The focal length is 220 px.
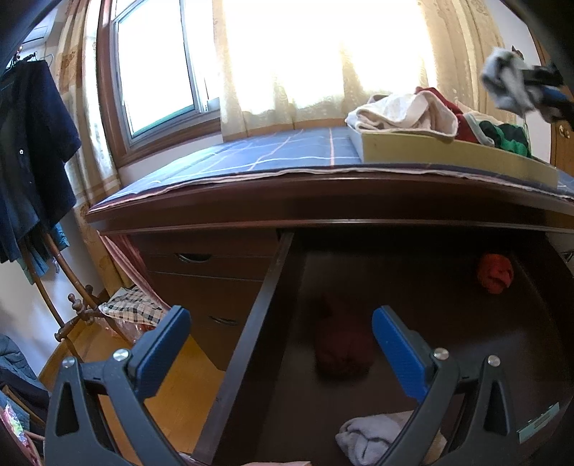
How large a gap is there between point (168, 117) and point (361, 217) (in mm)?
1074

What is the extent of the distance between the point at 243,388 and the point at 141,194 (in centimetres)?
26.4

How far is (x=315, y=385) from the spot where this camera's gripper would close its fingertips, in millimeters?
98

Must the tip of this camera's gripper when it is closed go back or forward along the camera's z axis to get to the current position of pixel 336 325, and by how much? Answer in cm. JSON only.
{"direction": "forward", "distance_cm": 5.6}

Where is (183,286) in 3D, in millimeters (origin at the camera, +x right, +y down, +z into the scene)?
(-190, 82, 394)

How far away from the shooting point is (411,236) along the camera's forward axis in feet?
1.099

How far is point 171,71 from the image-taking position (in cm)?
70.9

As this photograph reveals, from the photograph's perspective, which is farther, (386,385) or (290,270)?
(290,270)

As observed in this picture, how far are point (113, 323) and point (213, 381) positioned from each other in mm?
588

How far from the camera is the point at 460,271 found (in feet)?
0.806

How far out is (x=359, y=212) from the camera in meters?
0.198

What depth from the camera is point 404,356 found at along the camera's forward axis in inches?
2.75

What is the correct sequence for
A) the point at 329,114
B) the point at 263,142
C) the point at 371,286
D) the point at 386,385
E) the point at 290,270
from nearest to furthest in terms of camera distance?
1. the point at 386,385
2. the point at 290,270
3. the point at 371,286
4. the point at 263,142
5. the point at 329,114

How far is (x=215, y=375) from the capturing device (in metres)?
0.747

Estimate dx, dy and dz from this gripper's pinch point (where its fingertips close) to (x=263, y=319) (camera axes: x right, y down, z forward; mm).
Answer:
(-12, 18, 19)

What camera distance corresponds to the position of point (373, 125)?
165 millimetres

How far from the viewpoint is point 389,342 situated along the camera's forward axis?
85 mm

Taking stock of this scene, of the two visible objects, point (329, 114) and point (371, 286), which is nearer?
point (371, 286)

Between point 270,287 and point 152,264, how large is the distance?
32.1cm

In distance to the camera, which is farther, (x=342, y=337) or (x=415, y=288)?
(x=415, y=288)

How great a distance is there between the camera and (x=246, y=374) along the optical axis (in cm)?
11.6

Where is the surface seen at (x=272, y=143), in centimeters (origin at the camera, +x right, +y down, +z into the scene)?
(-1.7, -20.6, 41.2)

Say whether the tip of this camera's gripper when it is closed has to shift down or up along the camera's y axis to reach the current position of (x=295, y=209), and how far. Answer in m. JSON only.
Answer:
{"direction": "up", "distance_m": 0.069}

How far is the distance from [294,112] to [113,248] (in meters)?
0.672

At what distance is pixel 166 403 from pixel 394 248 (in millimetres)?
955

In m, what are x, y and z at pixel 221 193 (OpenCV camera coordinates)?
(-0.061, -0.052, 0.214)

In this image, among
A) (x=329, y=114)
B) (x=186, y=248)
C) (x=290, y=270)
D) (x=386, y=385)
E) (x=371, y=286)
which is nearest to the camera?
(x=386, y=385)
